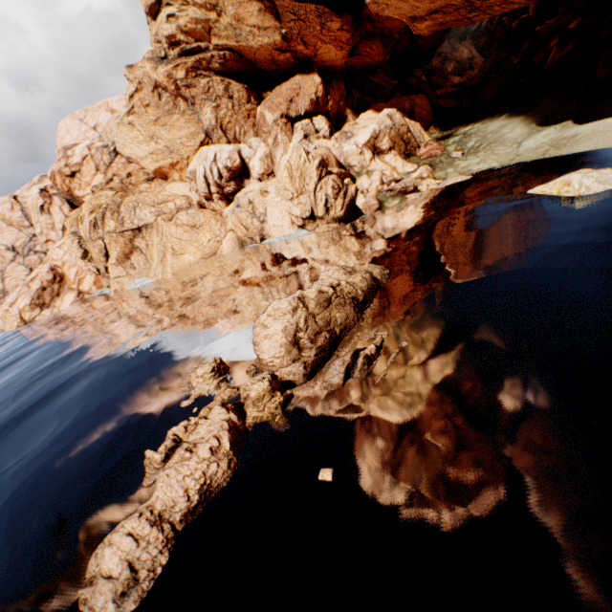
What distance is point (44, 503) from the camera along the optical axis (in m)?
11.2

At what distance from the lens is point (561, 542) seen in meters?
5.29

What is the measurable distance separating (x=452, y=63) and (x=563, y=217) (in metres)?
51.6

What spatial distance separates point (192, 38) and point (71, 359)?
39.9 m

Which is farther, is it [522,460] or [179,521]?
[179,521]

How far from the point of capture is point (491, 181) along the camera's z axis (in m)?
25.1

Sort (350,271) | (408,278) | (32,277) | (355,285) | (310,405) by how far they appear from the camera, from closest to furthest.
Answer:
(310,405), (355,285), (408,278), (350,271), (32,277)

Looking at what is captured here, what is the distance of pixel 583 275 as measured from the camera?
36.1 feet

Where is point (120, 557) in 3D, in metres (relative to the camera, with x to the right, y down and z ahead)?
(-4.59, 6.21, 7.55)

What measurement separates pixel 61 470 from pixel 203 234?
3855 centimetres

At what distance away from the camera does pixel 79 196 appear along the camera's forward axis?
6309 centimetres

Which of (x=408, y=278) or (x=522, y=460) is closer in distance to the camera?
(x=522, y=460)

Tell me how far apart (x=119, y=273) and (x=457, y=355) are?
53068 millimetres

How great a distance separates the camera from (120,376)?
19.0 metres

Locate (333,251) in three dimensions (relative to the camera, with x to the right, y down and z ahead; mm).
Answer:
(2207, -4453, 24781)

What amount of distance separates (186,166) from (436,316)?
5076 centimetres

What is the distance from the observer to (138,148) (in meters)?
50.7

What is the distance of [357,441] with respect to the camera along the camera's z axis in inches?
336

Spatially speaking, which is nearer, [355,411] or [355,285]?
[355,411]

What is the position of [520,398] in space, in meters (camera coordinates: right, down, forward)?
(5.52, 2.37, 7.87)

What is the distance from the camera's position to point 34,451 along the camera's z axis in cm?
1486

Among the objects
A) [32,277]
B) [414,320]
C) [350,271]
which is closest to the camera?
[414,320]

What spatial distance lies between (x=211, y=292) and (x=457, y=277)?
68.7ft
